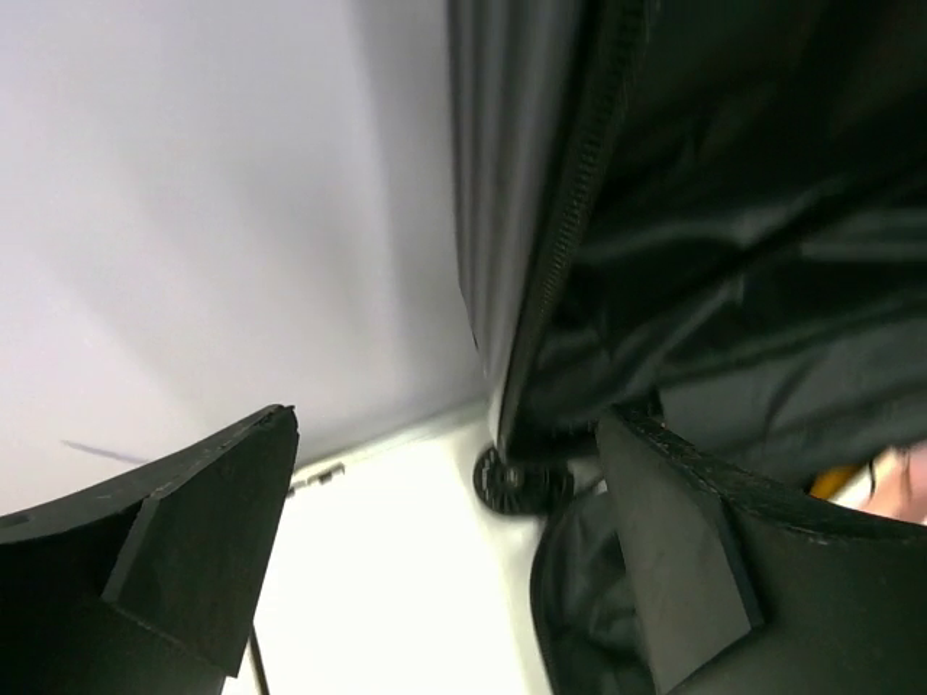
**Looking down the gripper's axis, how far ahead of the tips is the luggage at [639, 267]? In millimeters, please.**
148

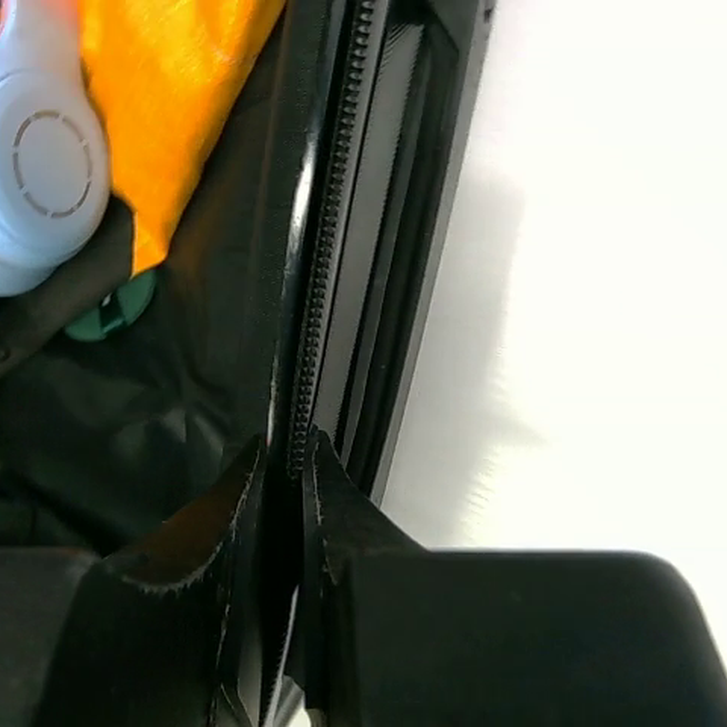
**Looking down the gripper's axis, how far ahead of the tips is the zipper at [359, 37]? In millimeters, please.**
37

